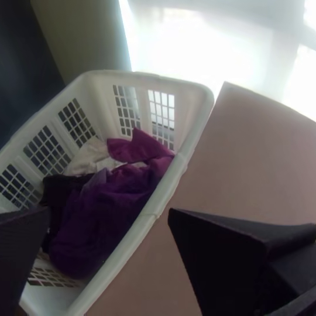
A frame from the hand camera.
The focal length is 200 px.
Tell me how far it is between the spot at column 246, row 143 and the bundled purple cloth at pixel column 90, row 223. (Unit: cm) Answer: 33
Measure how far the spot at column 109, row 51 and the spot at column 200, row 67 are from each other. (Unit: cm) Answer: 39
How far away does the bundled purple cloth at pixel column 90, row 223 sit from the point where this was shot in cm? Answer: 34
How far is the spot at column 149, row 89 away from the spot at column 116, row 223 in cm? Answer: 36
